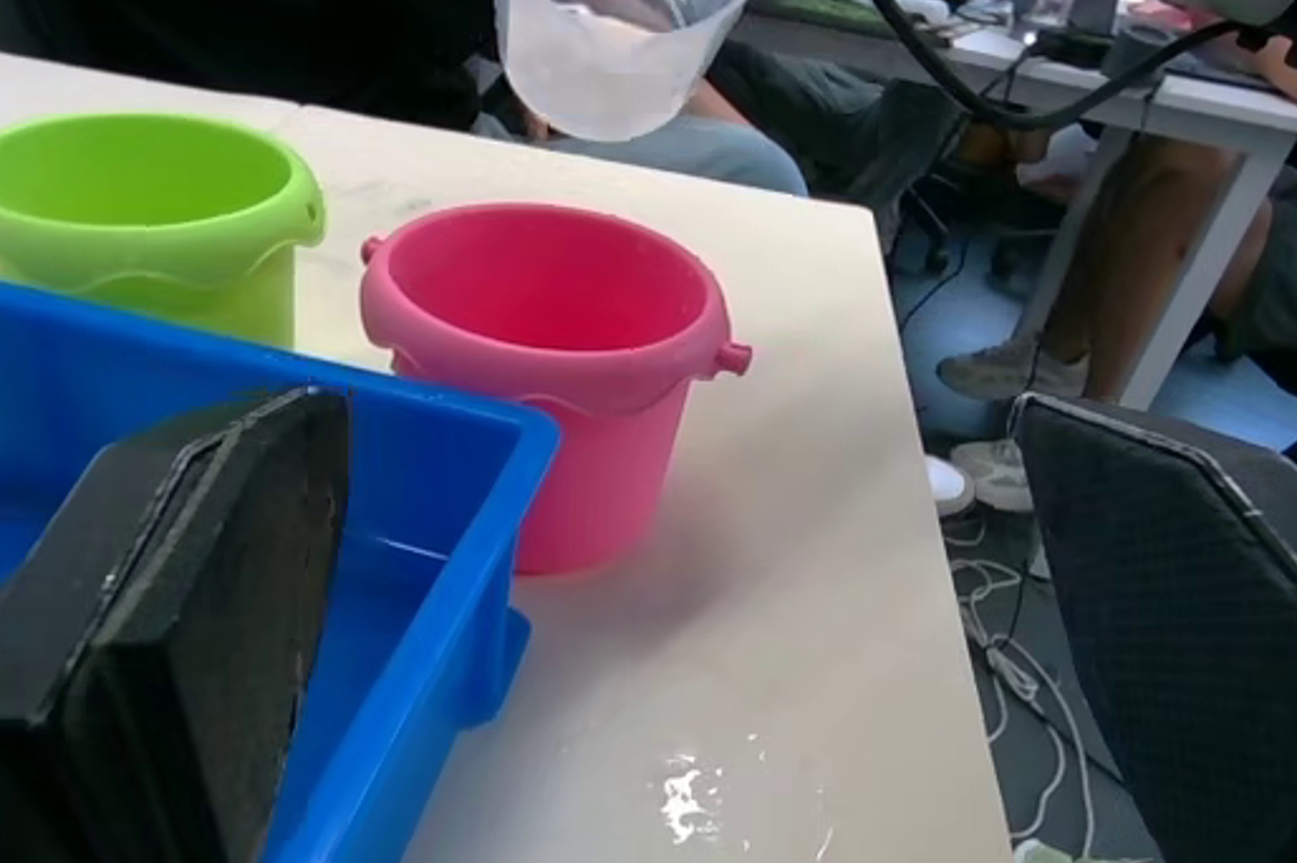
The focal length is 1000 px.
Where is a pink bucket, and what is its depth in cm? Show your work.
Pixel: (576, 314)
Edge pixels: (476, 208), (660, 489)
Apparent size = sqrt((660 - 476)**2 + (489 - 208)**2) = 336 px
Physical size ~ 11.8 cm
Distance from the camera = focal length * physical size / apparent size = 1000 * 11.8 / 336 = 35.1 cm
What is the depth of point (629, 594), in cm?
33.8
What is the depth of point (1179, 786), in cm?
7.4
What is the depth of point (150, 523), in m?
0.065
